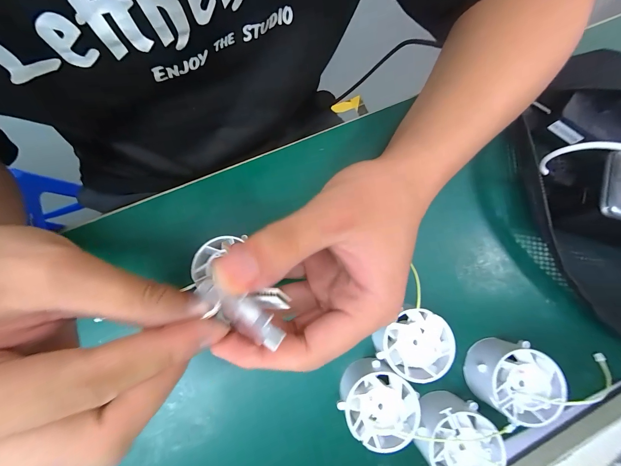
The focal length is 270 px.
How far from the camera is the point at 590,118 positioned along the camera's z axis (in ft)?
0.72

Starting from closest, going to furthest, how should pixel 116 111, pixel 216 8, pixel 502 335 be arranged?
1. pixel 216 8
2. pixel 502 335
3. pixel 116 111

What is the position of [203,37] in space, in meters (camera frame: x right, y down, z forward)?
(-0.082, -0.150, 0.206)

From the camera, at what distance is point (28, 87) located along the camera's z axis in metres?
0.19

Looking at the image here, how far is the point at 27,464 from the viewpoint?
0.09 m

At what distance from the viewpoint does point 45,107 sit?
216 mm

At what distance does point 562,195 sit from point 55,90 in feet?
1.35

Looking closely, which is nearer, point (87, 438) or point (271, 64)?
point (87, 438)

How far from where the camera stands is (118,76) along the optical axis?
205mm

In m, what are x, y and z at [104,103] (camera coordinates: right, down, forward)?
(-0.176, -0.110, 0.229)

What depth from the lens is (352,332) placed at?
0.430 ft

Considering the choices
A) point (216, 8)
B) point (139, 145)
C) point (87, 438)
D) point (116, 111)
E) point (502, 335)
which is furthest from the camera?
point (139, 145)

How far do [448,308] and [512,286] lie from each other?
0.06 m

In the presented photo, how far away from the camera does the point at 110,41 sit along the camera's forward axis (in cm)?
17.8

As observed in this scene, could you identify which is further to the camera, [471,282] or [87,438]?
[471,282]

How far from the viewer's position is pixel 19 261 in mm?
103

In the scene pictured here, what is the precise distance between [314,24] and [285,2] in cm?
2.9

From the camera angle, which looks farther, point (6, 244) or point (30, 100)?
point (30, 100)

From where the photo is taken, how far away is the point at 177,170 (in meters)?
0.34

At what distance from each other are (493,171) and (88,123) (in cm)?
37.8

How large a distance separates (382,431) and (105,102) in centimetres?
33.5

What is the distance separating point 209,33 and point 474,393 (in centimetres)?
34.8

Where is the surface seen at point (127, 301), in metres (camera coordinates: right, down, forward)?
(-0.076, 0.028, 0.111)
